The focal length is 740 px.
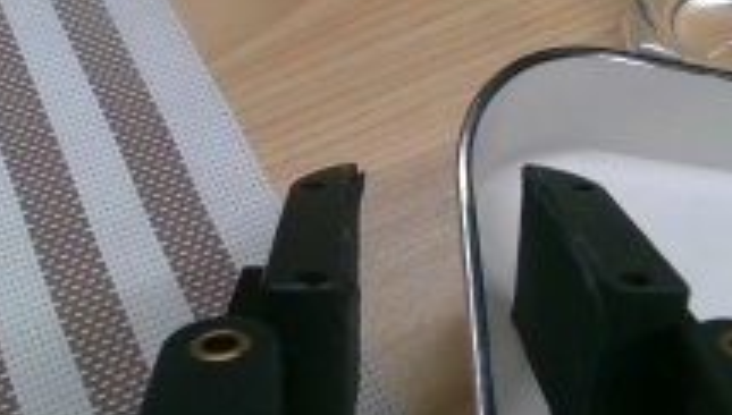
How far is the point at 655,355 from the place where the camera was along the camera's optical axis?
0.07m

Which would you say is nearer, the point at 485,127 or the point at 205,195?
the point at 485,127

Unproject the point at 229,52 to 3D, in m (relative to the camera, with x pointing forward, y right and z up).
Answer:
(0.178, -0.033, 0.038)

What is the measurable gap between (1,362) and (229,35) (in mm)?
90

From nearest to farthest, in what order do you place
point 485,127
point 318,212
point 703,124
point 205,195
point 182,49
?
point 318,212 < point 485,127 < point 703,124 < point 205,195 < point 182,49

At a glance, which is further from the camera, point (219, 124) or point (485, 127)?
point (219, 124)

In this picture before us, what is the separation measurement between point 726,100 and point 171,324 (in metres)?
0.11

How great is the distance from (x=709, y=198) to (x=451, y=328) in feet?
0.19

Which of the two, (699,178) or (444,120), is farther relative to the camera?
(444,120)

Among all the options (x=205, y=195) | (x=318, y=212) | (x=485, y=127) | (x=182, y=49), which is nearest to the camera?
(x=318, y=212)

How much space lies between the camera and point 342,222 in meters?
0.09

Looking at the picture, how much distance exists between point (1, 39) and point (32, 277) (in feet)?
0.21

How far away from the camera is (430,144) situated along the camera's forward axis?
168 millimetres

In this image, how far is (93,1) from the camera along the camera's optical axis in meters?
0.18

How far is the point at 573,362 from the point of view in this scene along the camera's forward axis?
0.272ft

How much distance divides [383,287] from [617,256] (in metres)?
0.07

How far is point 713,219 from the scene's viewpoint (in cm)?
14.8

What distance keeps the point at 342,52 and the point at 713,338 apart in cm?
12.8

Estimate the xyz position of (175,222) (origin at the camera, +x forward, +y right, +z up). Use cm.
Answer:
(15.3, -3.9, -0.3)

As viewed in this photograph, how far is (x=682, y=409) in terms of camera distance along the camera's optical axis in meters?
0.07

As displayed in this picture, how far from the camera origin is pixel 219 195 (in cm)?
15.7

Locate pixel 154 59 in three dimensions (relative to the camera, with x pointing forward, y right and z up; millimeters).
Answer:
(175, -50, 35)

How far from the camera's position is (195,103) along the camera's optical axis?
16.9 cm
